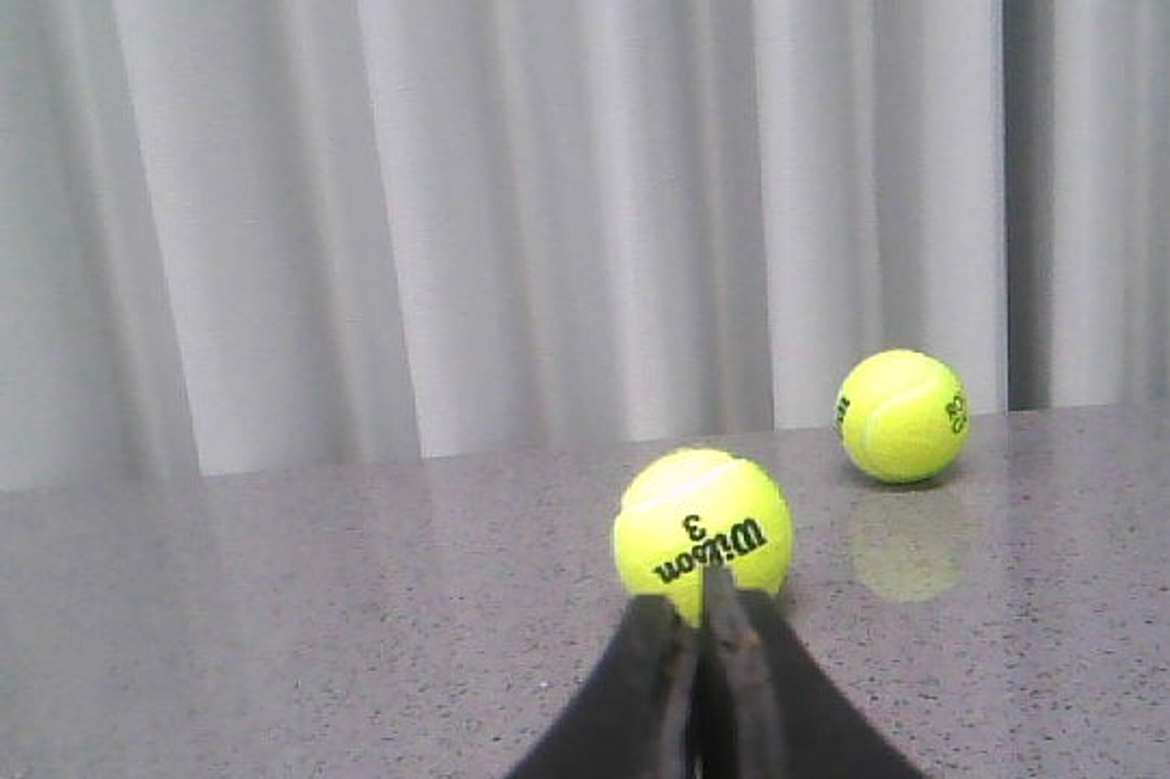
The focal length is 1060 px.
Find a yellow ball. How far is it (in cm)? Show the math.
Position in the image: (900, 403)
Opposite edges: (902, 351), (902, 481)
Apparent size = 481 - 351 = 130 px
Physical size ≈ 6.6 cm
Depth = focal length × physical size / apparent size = 1060 × 6.6 / 130 = 53.8 cm
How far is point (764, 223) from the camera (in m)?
0.65
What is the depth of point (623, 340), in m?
0.66
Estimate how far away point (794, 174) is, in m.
0.63
